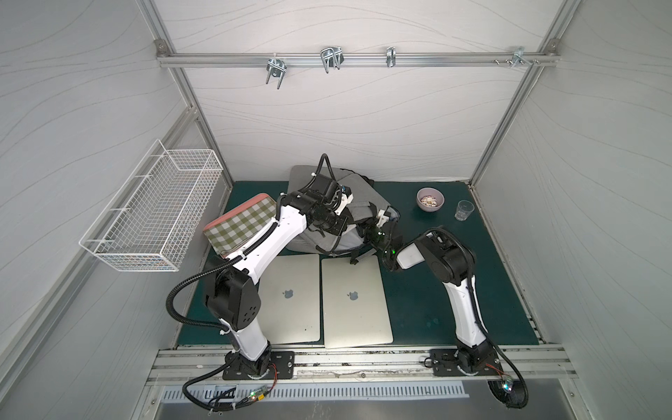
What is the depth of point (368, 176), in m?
1.235
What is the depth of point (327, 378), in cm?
74.0
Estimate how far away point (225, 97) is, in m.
0.918
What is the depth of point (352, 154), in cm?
114.8
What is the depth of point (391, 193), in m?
1.114
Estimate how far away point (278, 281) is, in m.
0.914
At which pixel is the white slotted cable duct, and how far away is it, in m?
(313, 392), 0.718 m
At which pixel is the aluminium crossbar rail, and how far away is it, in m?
(161, 60), 0.783 m
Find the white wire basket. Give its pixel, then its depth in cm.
(150, 223), 69.7 cm
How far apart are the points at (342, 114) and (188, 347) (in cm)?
95.1
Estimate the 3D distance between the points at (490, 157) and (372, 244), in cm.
68.4
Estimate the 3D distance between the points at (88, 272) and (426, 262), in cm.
74.7
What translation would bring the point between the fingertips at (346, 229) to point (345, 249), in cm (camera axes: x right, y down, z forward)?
-0.1, 8.0, 8.7
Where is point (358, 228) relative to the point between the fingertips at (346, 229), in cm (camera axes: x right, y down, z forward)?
4.6, 0.8, 12.3
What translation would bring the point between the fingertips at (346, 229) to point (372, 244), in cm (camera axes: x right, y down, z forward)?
9.6, 5.9, 8.0
